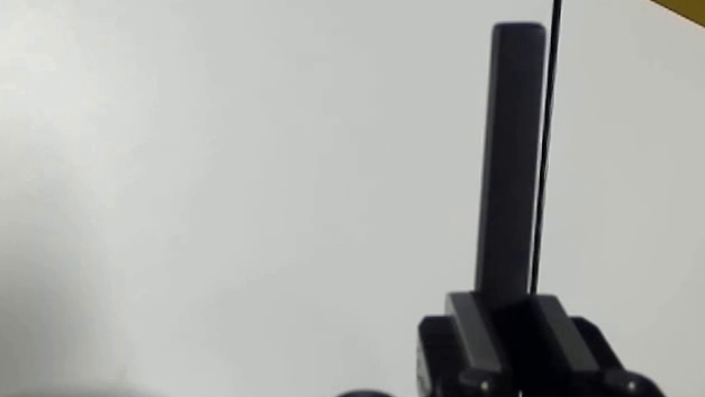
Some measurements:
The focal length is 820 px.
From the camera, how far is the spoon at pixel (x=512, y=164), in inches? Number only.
6.4
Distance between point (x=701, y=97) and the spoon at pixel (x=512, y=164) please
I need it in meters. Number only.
0.492
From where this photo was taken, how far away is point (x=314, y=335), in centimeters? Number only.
36.9
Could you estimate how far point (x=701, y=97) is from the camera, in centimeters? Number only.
59.6
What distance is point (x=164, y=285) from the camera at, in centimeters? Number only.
31.7
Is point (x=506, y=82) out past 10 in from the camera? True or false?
False
